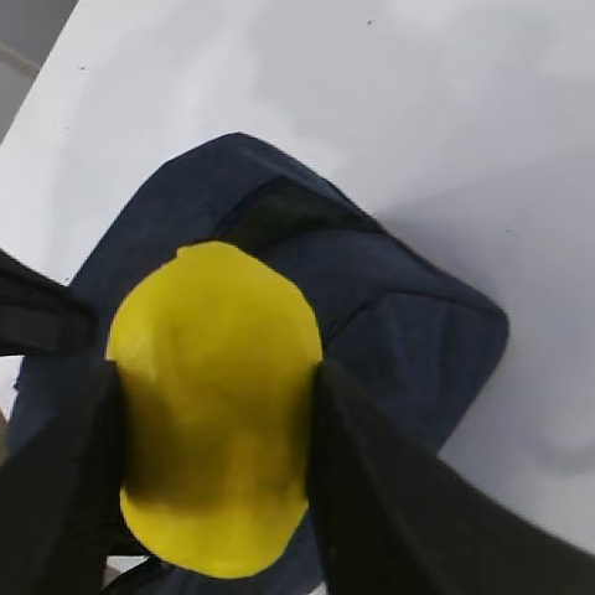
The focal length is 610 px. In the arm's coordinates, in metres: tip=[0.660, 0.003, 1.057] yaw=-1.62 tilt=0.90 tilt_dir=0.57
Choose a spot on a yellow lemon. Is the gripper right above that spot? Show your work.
Yellow lemon: pixel (213, 343)
Spot straight below the gripper: (215, 402)
Gap right in the picture ≈ 0.010 m
Gap up in the picture ≈ 0.008 m
Picture right, in the arm's axes = (cos(yaw), sin(yaw)) = (cos(-1.62), sin(-1.62)) = (-0.049, -0.999)
Picture up, in the arm's axes = (-sin(yaw), cos(yaw)) = (0.999, -0.049)
Move = gap right × picture right + gap up × picture up = 0.010 × (-0.049, -0.999) + 0.008 × (0.999, -0.049) = (0.008, -0.010) m
New position = tip + move = (0.660, 0.003) + (0.008, -0.010) = (0.668, -0.007) m
Distance to move = √(0.008² + (-0.010)²) = 0.013 m
Lined up (within 0.02 m)? 0.013 < 0.02, so yes
